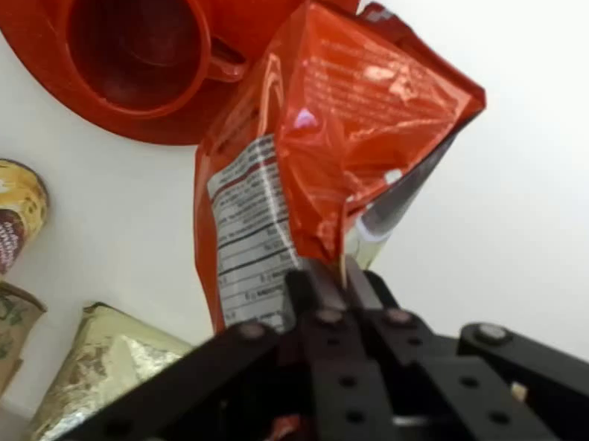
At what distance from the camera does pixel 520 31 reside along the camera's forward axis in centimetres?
39.4

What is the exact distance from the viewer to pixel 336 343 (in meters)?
0.120

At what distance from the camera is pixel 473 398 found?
9.8 centimetres

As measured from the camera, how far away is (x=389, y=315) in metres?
0.134

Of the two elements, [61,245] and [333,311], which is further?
[61,245]

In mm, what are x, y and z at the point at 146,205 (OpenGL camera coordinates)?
(-131, 13, -470)

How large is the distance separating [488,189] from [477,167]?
0.021m

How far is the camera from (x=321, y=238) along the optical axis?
16.1 cm

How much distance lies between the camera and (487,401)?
0.097m

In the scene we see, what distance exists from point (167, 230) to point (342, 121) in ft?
1.121

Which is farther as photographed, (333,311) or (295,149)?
(295,149)

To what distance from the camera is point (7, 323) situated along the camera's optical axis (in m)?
0.493

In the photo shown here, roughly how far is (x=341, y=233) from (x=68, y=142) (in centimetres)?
35.2

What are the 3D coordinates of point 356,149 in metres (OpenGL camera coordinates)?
(0.018, 0.021, -0.166)

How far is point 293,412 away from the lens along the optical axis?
0.124m

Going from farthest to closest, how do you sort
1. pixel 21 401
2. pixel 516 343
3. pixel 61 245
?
pixel 21 401
pixel 61 245
pixel 516 343

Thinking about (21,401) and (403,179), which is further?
(21,401)

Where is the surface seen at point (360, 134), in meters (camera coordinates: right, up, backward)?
(0.019, 0.026, -0.167)

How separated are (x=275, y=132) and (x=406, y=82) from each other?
4.1 cm

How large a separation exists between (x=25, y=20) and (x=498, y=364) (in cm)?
38.3

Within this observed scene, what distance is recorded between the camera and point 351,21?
0.170 meters

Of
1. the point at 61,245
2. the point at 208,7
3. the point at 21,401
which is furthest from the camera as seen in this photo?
the point at 21,401

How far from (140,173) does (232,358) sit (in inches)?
14.62
